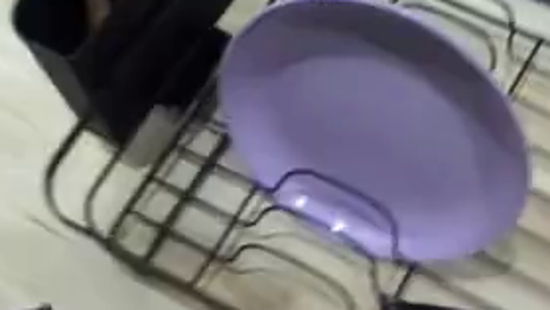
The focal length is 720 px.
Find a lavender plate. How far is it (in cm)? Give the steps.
Location: (373, 127)
Edge pixels: (230, 42), (521, 208)
Size in pixels = sqrt((521 - 230)^2 + (208 - 42)^2) = 335 px
Physical size ≈ 17.0 cm
Distance from the camera = focal length * physical size / size in pixels = 720 * 17.0 / 335 = 36.5 cm
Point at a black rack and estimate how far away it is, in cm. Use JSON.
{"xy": [172, 206], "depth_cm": 48.1}
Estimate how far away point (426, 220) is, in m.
0.414
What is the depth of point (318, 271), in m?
0.457
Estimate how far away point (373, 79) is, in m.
0.366
